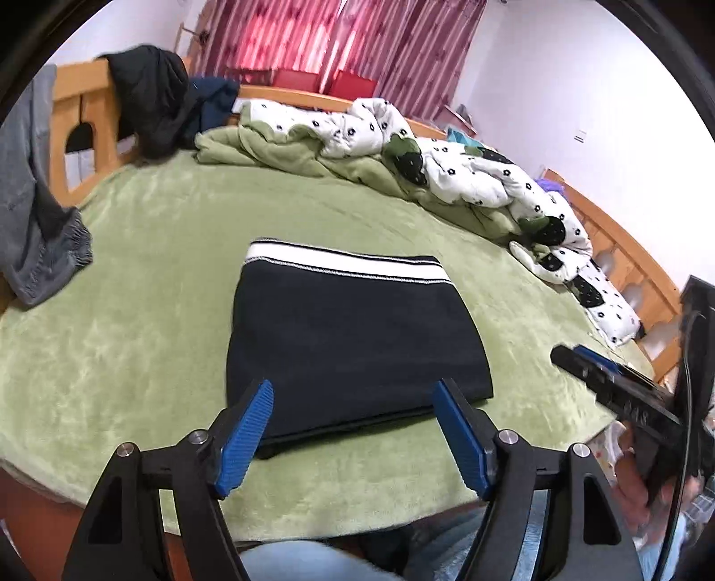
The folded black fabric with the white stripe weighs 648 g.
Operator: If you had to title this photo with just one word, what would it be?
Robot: Bedroom
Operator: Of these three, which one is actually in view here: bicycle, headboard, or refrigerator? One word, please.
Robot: Headboard
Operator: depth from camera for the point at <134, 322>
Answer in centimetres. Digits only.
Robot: 27.2
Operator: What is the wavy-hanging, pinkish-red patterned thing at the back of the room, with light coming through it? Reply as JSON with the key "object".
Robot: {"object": "curtain"}
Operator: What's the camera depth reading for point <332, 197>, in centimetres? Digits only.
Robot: 68.6
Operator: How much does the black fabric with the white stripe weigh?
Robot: 648 g
